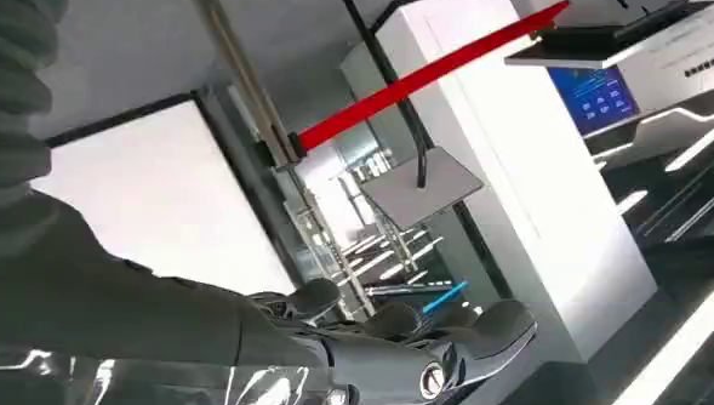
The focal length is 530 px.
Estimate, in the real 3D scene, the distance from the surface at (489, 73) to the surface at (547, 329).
I'd say 5.7 ft.
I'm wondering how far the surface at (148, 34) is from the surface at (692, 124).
It comes to 18.6 ft.
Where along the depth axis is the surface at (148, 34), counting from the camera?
Approximately 7.8 ft.
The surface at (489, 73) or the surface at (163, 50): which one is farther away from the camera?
The surface at (489, 73) is further away.
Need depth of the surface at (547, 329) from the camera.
11.1 ft from the camera.
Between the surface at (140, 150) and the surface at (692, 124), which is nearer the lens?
The closer one is the surface at (140, 150).
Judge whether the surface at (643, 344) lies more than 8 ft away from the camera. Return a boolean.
True
